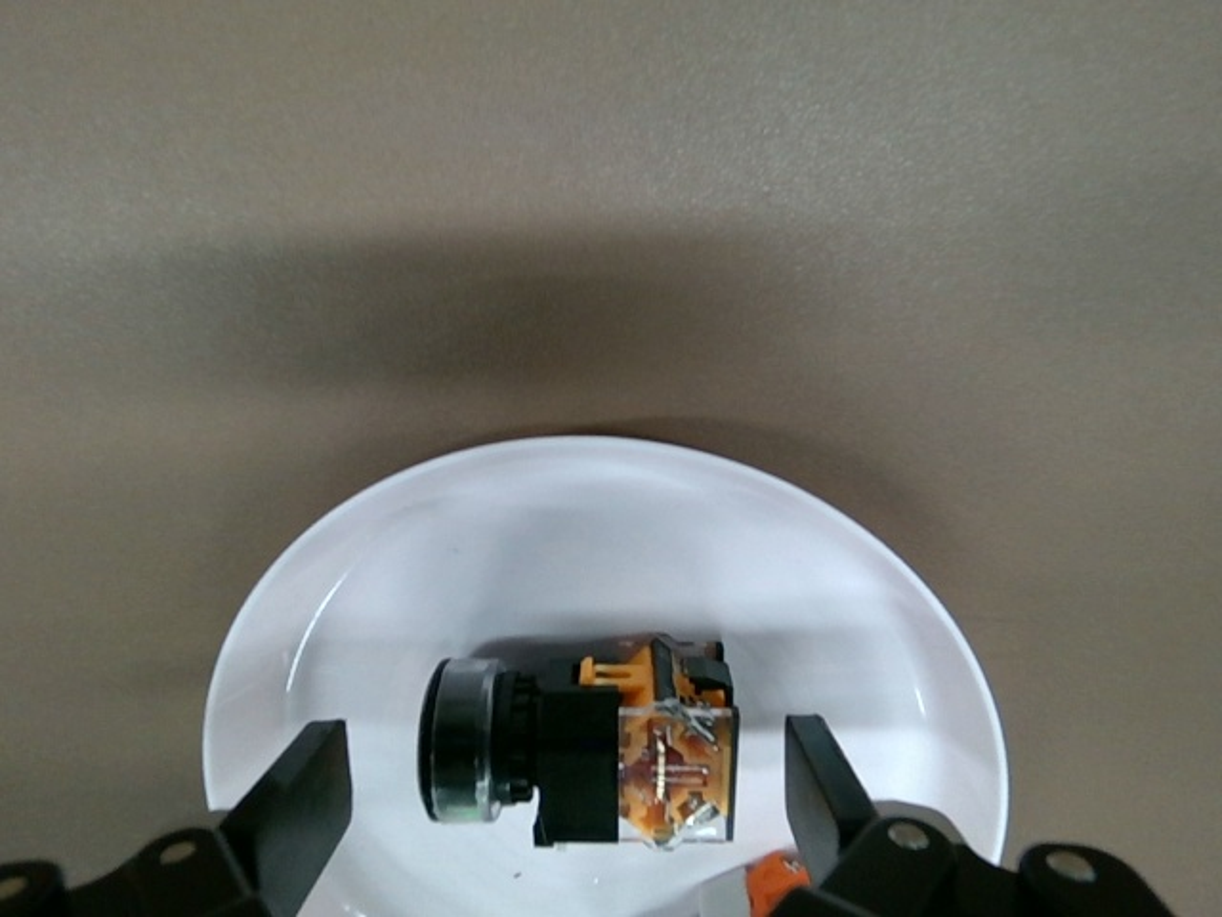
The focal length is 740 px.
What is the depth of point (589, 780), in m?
0.153
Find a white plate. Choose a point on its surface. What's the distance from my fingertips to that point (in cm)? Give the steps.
Where the fingertips would meet: at (566, 730), depth ~ 16.4 cm
White plate: at (566, 535), depth ~ 16.6 cm
Ahead = object depth - fingertip depth = 16.6 - 16.4 = 0.2 cm
Right of the fingertips ~ 0.0 cm
Down from the fingertips ~ -4.3 cm
Straight-line distance = sqrt(ahead**2 + right**2 + down**2) = sqrt(0.2**2 + 0.0**2 + (-4.3)**2) = 4.3 cm
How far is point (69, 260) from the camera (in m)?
0.159
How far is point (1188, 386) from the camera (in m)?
0.153
